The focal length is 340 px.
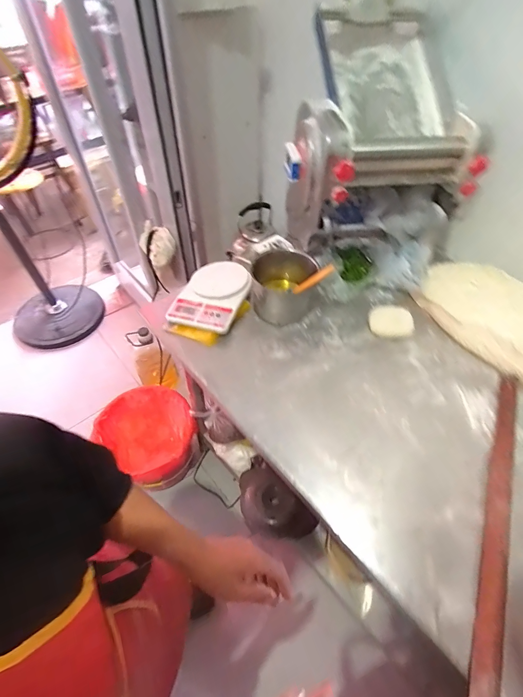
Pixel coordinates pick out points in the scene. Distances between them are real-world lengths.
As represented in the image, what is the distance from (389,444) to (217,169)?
127.1 centimetres

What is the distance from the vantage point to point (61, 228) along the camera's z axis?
2316 mm

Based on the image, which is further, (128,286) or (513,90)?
(128,286)

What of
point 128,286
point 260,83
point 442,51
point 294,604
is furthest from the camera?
point 128,286

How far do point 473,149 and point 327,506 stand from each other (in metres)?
0.728

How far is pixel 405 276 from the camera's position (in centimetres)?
84.3

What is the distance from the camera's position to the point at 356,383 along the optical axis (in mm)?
693

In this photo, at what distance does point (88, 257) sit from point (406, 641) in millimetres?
2543

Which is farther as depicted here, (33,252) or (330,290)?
(33,252)

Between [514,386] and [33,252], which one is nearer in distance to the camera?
[514,386]

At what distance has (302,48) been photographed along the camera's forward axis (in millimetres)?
1197

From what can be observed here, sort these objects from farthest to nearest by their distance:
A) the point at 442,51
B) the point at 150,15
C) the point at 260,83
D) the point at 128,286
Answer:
the point at 128,286
the point at 260,83
the point at 442,51
the point at 150,15

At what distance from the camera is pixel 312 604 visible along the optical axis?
3.462ft

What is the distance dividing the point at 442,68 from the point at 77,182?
237.9 cm

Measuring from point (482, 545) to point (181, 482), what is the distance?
1.043 metres

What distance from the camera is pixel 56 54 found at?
6.781 ft

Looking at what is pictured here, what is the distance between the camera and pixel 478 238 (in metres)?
0.912

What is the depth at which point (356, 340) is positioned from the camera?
0.781 meters

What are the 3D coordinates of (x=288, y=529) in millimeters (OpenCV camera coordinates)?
(78, 519, 978)

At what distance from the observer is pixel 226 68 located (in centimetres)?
108.2

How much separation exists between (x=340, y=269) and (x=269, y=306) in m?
0.249

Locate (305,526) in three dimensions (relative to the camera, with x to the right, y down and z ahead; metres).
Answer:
(0.123, 0.498, 0.958)

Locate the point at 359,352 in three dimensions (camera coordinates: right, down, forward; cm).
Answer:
(21.6, 1.0, 75.1)
